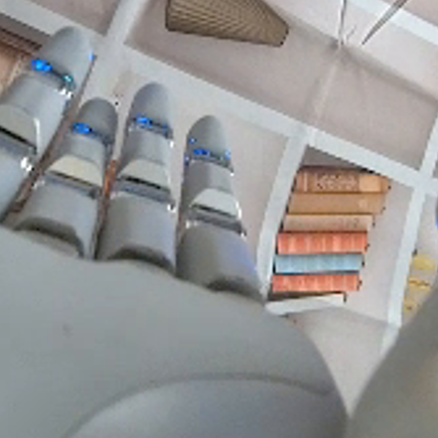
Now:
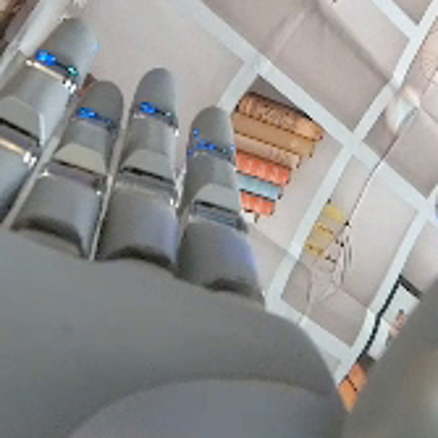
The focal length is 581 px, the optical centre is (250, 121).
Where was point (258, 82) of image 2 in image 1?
[308, 153]
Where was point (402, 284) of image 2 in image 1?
out of view
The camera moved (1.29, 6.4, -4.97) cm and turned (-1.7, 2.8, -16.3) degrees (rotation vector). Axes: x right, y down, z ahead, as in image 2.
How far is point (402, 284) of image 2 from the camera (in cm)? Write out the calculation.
Same point in image 1: out of view, so can't triangulate
Depth by eye ≈ 73.6 cm
